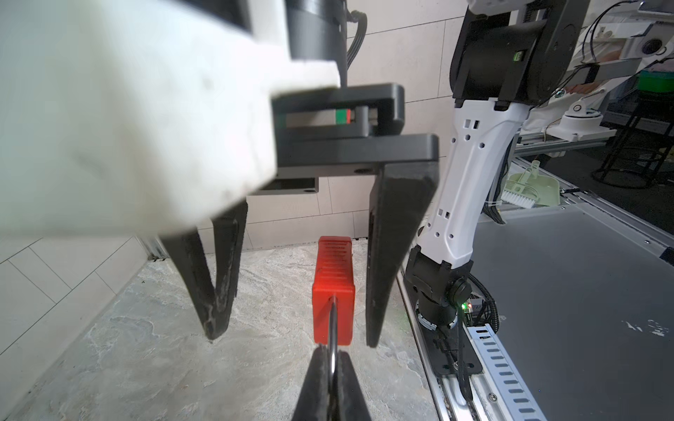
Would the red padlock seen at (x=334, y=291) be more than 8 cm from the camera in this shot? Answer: yes
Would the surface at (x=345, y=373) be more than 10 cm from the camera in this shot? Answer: no
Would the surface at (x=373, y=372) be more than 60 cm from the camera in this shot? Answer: no
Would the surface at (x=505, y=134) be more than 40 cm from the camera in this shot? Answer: no
